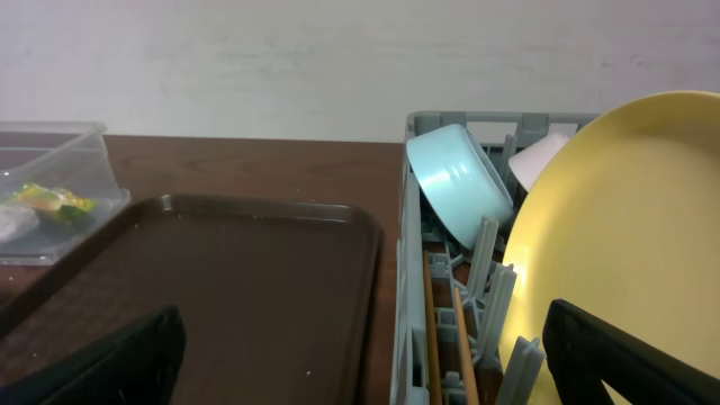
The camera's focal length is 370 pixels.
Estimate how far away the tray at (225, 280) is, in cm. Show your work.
Actual size ≈ 30.7 cm
Edge pixels: (27, 288), (369, 312)
Size in pixels = √((369 - 27)² + (312 - 288)²) = 343 px
Depth = focal length × actual size / size in pixels = 370 × 30.7 / 343 = 33.1 cm
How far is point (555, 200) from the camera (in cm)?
25.2
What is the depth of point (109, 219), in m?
0.414
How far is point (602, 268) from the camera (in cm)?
21.7
